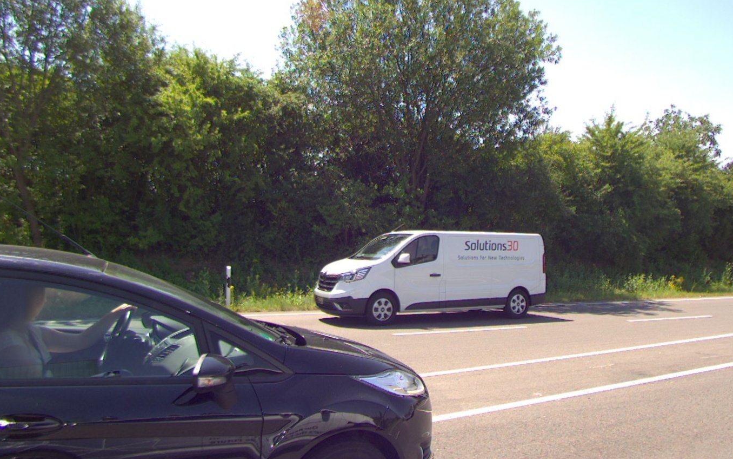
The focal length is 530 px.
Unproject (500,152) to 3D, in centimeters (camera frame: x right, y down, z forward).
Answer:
(574, -317, 2272)

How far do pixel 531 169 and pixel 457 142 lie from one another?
3.43 meters

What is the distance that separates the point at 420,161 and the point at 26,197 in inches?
530

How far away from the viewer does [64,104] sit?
56.7 feet

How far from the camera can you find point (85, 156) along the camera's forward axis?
56.8ft

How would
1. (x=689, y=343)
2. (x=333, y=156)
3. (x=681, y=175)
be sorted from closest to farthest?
(x=689, y=343) → (x=333, y=156) → (x=681, y=175)

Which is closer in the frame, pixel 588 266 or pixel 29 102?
pixel 29 102

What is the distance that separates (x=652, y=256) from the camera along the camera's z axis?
27.1m

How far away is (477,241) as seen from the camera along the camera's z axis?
11.8m

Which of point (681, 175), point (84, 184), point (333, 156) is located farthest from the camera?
point (681, 175)

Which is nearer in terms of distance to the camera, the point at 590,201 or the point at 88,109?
the point at 88,109

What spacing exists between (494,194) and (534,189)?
5.30 feet

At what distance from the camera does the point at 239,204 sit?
1976 cm

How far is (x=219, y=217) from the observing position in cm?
1839

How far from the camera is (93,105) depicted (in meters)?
16.4

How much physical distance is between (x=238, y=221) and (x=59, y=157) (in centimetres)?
540

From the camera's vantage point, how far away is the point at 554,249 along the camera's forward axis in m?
12.8

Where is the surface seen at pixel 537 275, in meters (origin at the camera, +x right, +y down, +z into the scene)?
(4.08, 1.06, 12.50)

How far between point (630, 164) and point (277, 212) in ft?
53.9

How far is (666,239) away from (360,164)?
58.3 ft

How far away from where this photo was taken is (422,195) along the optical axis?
21758 mm

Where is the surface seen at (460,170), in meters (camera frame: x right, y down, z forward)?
(3.72, -2.23, 20.96)

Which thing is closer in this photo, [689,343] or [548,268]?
[689,343]
